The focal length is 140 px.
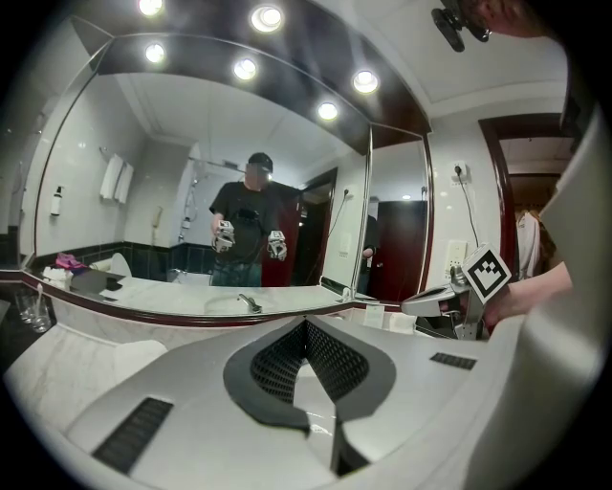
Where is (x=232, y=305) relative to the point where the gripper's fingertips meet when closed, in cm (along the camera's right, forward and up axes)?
(-37.6, 56.3, -27.3)

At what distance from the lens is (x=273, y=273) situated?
185.5 cm

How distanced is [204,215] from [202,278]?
3.100 feet

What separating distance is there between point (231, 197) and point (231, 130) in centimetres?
83.4

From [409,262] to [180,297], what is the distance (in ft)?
7.12

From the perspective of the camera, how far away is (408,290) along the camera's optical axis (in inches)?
58.32

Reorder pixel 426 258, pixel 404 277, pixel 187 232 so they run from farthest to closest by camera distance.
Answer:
pixel 187 232, pixel 404 277, pixel 426 258

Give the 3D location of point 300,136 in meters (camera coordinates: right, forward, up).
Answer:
(-0.026, 1.203, 1.034)

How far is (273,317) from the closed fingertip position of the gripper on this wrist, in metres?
0.39

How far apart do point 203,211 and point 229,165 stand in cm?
78.5

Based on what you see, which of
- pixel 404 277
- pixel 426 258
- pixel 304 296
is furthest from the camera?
pixel 404 277

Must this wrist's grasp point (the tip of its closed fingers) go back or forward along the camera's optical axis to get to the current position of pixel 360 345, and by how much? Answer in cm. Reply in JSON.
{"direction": "back", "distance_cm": 4.6}

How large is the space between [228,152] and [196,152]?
396 mm

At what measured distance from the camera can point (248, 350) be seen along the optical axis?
0.201ft

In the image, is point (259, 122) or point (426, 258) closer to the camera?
point (426, 258)

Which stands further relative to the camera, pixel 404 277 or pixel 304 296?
pixel 404 277

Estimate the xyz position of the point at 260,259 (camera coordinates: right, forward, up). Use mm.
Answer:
(-336, 1098, -130)

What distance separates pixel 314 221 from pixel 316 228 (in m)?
0.10

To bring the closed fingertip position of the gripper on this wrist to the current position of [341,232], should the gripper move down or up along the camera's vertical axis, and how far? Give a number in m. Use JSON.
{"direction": "up", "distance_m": 0.148}

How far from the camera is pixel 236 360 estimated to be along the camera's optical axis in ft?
0.17

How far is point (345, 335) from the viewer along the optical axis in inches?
3.02

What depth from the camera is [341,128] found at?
0.79m

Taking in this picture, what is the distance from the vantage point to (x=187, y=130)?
1.03 metres

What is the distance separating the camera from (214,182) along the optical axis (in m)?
1.88

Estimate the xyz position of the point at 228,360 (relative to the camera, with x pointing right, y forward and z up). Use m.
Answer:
(-0.035, 0.051, -0.054)

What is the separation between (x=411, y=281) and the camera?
1.47 meters

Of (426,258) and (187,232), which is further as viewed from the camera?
(187,232)
